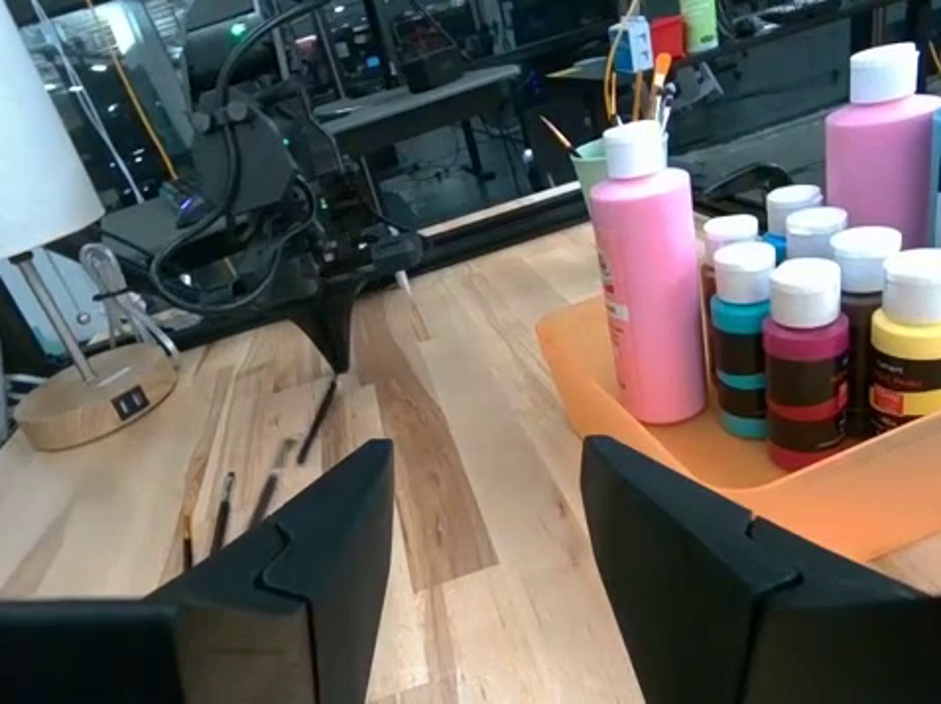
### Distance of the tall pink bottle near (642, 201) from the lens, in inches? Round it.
12 in.

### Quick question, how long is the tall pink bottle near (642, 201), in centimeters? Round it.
16 cm.

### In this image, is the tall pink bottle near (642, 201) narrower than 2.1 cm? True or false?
False.

